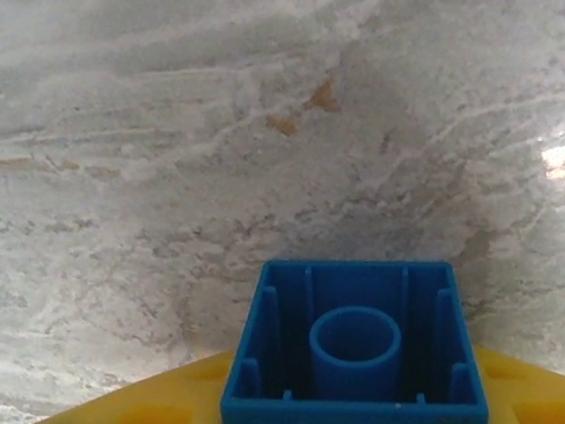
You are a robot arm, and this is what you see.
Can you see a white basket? no
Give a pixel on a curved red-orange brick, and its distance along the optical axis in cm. I can't find the curved red-orange brick in this picture.
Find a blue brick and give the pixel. (355,374)
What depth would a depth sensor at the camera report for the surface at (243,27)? 7.5 cm
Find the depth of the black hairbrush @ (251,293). The camera can't see the black hairbrush from here.
